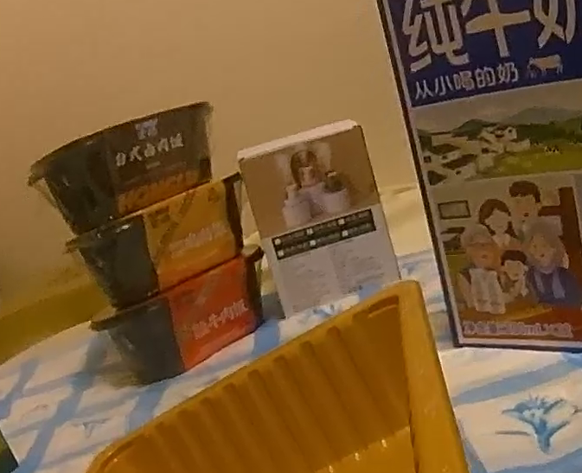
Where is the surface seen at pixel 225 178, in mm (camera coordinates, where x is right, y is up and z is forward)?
(-70, 62, 682)

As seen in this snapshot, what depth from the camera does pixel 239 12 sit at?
1.232 meters

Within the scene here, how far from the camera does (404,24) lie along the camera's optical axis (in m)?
0.433

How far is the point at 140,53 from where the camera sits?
124.3cm

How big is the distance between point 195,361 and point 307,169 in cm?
22.6

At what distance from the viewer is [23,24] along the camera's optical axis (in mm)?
1228

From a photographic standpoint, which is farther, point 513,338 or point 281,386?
point 513,338

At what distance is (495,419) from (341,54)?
1005 millimetres

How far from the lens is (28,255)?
1285 mm

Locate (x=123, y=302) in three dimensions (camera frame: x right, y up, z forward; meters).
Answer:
(-0.173, -0.060, 0.650)

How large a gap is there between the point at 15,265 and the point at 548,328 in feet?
3.791

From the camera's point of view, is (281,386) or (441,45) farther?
(441,45)

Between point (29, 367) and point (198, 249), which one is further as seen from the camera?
point (29, 367)

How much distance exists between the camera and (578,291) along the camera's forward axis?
0.396 m

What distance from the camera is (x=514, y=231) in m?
0.419

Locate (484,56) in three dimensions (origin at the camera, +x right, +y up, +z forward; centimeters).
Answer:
(11.8, 12.1, 39.9)

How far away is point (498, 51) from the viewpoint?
1.282ft

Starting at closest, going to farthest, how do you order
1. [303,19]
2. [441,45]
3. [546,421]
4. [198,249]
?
[546,421] → [441,45] → [198,249] → [303,19]

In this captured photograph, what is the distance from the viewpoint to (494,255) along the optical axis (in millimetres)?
436

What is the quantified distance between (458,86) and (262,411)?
25.1 cm

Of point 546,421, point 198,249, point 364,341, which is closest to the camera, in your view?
point 364,341

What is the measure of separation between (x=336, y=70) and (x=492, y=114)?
876mm

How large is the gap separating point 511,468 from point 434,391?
0.523ft
